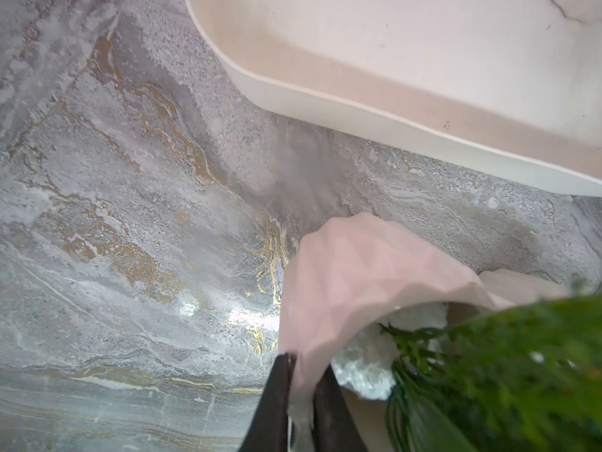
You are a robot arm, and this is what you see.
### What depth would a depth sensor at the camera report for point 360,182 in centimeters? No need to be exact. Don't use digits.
twenty-two centimetres

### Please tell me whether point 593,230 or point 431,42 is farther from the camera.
point 593,230

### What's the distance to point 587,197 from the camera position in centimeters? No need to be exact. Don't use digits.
twenty-five centimetres

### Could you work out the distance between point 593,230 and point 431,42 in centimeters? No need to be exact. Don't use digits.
twenty-four centimetres

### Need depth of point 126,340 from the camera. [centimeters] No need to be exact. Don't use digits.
twenty-two centimetres

